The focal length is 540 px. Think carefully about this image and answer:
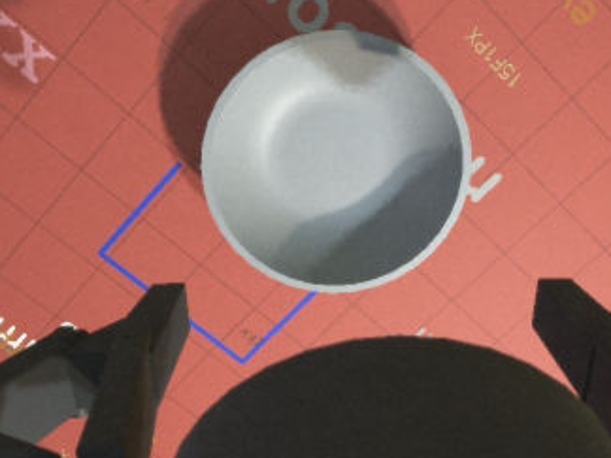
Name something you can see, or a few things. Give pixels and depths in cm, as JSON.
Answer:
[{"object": "bowl", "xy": [336, 161], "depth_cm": 21.0}]

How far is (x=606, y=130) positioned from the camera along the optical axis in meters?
0.21

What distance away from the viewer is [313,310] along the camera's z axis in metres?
0.24

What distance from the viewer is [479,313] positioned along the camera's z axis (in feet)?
0.78

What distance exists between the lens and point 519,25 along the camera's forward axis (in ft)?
0.64

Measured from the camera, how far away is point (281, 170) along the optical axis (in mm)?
211

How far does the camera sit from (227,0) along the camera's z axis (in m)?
0.19

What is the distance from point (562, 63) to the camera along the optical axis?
20.1 cm

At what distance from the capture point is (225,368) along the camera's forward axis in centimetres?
24.8
